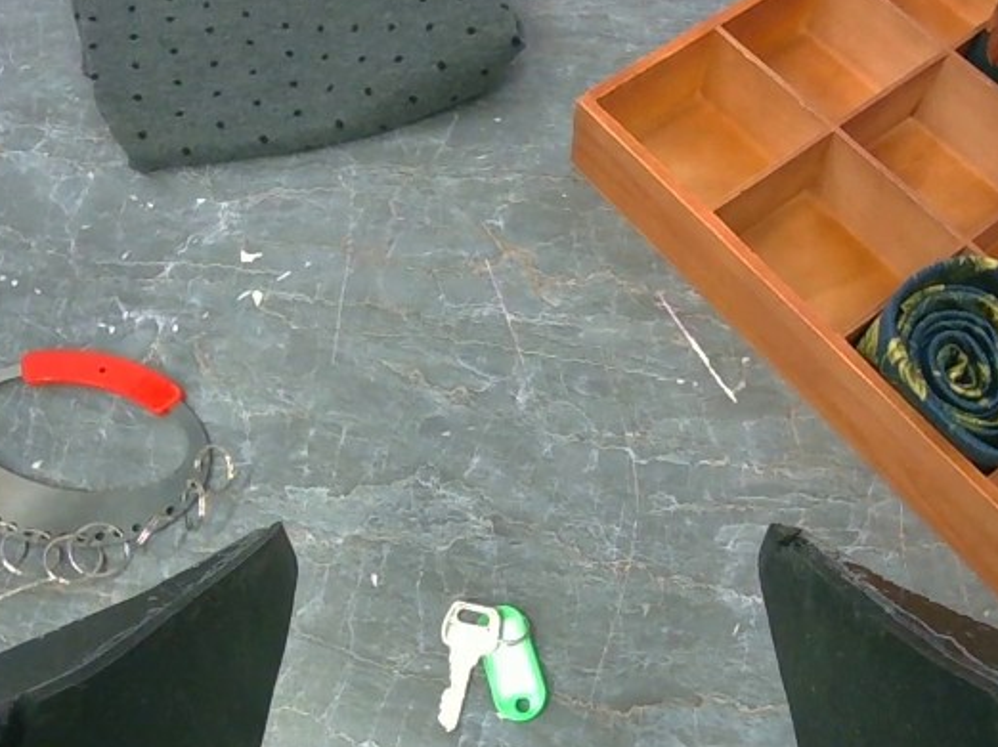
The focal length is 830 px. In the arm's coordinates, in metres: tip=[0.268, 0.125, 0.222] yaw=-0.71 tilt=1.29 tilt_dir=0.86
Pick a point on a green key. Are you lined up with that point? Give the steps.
Green key: pixel (513, 669)
Going straight down, the gripper lands at: (526, 688)
Gap right in the picture ≈ -0.006 m
Gap up in the picture ≈ 0.008 m
Picture right, in the arm's axes = (cos(yaw), sin(yaw)) = (cos(-0.71), sin(-0.71)) = (0.758, -0.652)
Picture up, in the arm's axes = (-sin(yaw), cos(yaw)) = (0.652, 0.758)
Move = gap right × picture right + gap up × picture up = -0.006 × (0.758, -0.652) + 0.008 × (0.652, 0.758) = (0.001, 0.010) m
New position = tip + move = (0.268, 0.125) + (0.001, 0.010) = (0.269, 0.135) m
Distance to move = √(0.001² + 0.010²) = 0.010 m
Lined up (within 0.02 m)? 0.010 < 0.02, so yes
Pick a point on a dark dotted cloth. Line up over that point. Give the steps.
Dark dotted cloth: pixel (238, 75)
Going straight down, the gripper lands at: (526, 688)
Gap right in the picture ≈ -0.156 m
Gap up in the picture ≈ 0.315 m
Picture right, in the arm's axes = (cos(yaw), sin(yaw)) = (cos(-0.71), sin(-0.71)) = (0.758, -0.652)
Picture up, in the arm's axes = (-sin(yaw), cos(yaw)) = (0.652, 0.758)
Move = gap right × picture right + gap up × picture up = -0.156 × (0.758, -0.652) + 0.315 × (0.652, 0.758) = (0.087, 0.340) m
New position = tip + move = (0.268, 0.125) + (0.087, 0.340) = (0.355, 0.465) m
Distance to move = √(0.087² + 0.340²) = 0.351 m
Already lined up (within 0.02 m)? 0.351 ≥ 0.02, so no
